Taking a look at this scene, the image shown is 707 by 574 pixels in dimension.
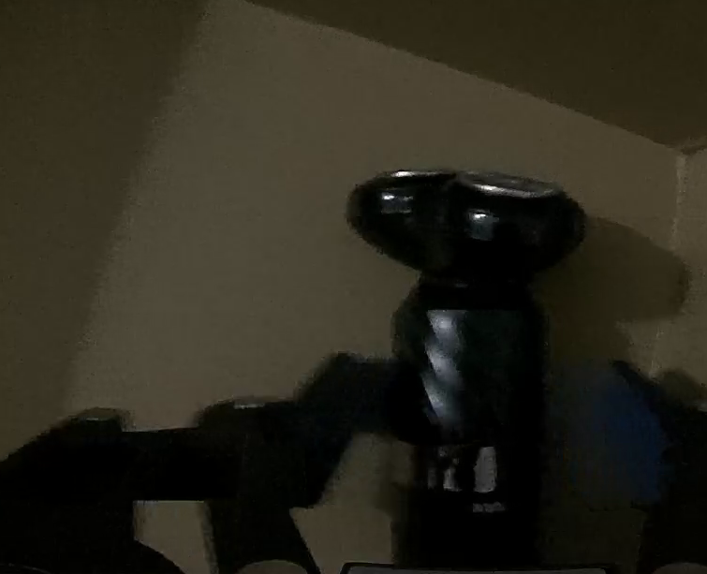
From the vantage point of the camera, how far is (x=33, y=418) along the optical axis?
0.529ft

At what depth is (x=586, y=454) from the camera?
0.158 meters

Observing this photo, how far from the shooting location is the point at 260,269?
0.172m

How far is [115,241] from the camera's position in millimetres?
170

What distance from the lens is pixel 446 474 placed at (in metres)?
0.115

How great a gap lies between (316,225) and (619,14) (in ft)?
0.288

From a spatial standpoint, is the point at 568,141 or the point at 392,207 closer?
the point at 392,207

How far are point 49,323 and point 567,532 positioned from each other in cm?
13.4

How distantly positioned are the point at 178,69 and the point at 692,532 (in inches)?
6.34

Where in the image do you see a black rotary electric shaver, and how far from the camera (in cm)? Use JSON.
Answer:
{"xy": [470, 288], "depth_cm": 12.1}

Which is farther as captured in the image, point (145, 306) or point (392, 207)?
point (145, 306)

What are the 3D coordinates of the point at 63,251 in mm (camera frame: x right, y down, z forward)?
(-74, -7, 168)

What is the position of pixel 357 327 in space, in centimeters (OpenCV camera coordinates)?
(0.1, 1.0, 17.3)

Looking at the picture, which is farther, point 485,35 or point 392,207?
point 485,35

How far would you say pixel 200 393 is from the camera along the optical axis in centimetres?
16.7

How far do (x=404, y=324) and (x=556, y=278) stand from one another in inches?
2.82

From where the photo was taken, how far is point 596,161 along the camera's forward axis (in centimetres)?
18.6

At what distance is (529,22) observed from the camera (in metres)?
0.151
